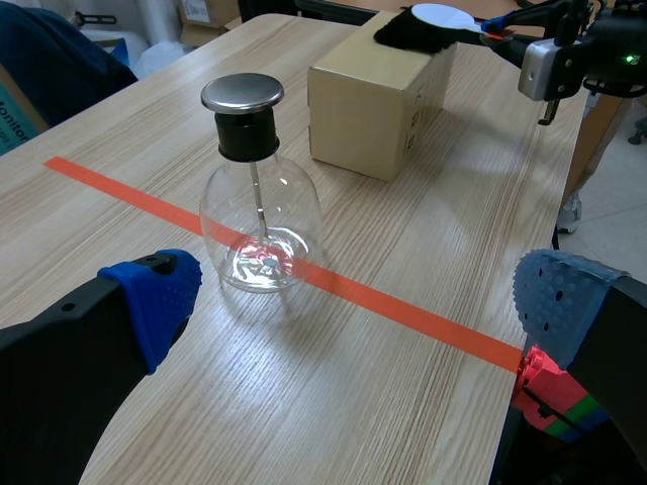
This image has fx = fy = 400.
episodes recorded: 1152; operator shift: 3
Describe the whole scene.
A clear, rounded glass vessel with a black neck and a flat metal top stands on a light wood-grain table, over an orange-red strip that runs across the surface. Behind it is a tan box with something dark and a white oval piece at its top, near a black mechanical arm with a green light. Two dark gripper fingers with blue tips reach in from the left and right edges.
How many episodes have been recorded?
1152 episodes
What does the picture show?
It shows a robot gripper's blue-tipped fingers in front of a wooden table holding a clear glass vessel and a tan box.
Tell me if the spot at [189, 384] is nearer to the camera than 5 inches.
no
